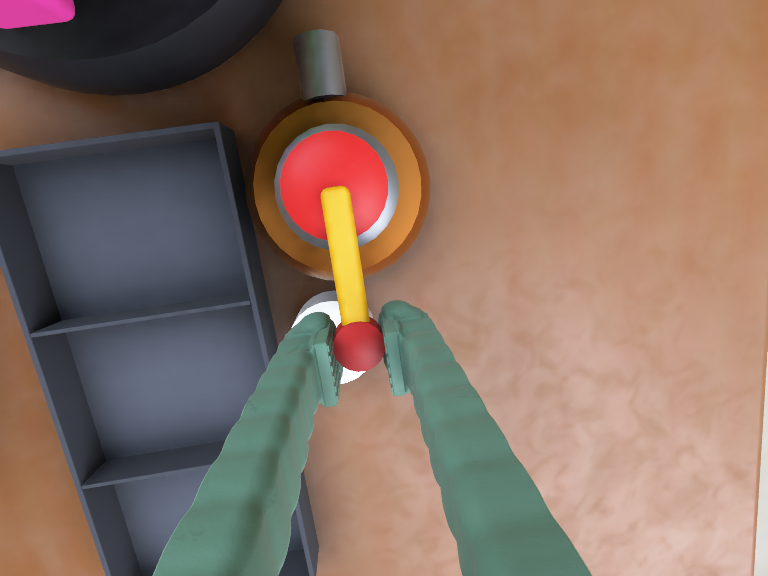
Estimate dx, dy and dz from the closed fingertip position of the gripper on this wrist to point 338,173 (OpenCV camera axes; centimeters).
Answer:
(-0.8, -8.5, -3.5)

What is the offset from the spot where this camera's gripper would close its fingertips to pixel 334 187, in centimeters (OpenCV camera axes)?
(-1.0, -7.8, -3.7)

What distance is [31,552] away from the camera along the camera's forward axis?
0.341 m

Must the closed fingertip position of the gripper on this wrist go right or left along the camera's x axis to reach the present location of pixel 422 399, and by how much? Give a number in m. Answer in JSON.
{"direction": "right", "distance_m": 0.026}

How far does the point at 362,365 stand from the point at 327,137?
110 mm

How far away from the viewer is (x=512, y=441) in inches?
13.87

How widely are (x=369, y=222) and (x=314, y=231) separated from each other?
2.7cm

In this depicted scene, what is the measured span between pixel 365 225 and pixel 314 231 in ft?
0.082

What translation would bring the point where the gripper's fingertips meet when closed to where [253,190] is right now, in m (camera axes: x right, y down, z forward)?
(-0.067, -0.091, 0.027)

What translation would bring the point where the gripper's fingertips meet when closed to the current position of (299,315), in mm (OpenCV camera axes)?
(-43, -13, 49)

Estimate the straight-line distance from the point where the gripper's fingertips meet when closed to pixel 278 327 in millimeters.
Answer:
109

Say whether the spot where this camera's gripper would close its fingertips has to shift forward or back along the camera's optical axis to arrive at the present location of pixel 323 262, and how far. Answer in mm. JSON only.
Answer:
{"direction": "forward", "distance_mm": 39}

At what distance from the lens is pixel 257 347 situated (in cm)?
31.5

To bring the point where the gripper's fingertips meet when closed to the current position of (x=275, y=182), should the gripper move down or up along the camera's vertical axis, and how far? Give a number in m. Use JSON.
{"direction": "up", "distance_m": 0.090}

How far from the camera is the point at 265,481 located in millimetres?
106

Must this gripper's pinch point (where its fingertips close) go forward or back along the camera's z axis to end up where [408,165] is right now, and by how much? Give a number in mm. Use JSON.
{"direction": "forward", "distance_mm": 30}

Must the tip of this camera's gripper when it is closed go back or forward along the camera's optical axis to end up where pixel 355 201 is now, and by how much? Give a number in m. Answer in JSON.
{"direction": "back", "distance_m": 0.032}

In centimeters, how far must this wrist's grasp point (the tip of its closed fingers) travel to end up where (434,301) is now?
10.7

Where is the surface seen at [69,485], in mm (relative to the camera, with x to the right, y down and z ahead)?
(-248, 156, 331)

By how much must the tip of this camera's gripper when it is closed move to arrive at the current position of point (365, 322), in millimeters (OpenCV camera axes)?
(4, -15, -25)
